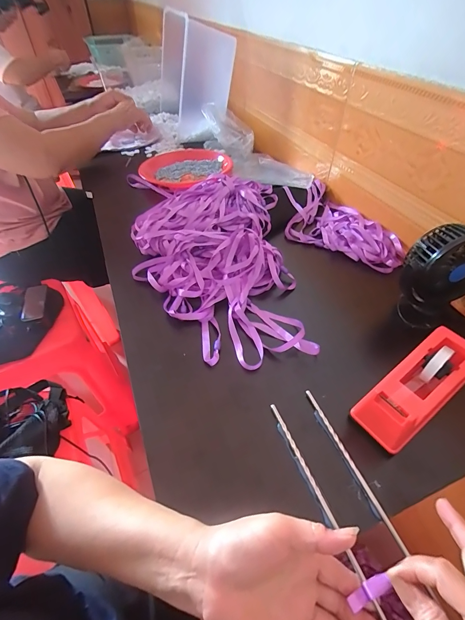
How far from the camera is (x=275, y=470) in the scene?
336 mm

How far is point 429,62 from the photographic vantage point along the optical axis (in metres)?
1.424

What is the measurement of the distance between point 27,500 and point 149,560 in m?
0.131

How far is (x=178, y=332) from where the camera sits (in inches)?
18.80

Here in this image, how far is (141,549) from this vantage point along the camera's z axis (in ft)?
0.858

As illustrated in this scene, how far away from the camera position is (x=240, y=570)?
0.234 meters

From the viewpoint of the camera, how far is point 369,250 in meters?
0.586

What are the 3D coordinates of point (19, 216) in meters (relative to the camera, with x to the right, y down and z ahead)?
(-0.620, -0.273, 0.927)

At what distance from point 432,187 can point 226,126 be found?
618mm

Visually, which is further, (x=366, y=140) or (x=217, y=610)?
(x=366, y=140)

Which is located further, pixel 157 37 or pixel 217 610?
pixel 157 37

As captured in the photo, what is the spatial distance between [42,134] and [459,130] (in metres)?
0.927

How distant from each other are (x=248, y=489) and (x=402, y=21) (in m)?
1.744

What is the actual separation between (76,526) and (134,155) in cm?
101.8

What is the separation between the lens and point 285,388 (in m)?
0.406

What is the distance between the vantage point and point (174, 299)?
1.671ft

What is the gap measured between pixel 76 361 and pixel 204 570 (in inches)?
29.44

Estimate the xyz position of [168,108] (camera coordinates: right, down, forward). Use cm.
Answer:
(-26.0, -81.5, 129.0)

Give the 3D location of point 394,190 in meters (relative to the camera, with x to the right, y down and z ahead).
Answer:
(0.349, -0.258, 0.688)

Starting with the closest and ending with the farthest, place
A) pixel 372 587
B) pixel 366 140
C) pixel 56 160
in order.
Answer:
pixel 372 587, pixel 366 140, pixel 56 160

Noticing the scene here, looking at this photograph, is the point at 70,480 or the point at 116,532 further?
the point at 70,480

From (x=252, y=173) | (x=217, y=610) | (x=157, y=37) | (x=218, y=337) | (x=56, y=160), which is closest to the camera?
(x=217, y=610)

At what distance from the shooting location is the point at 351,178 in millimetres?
736
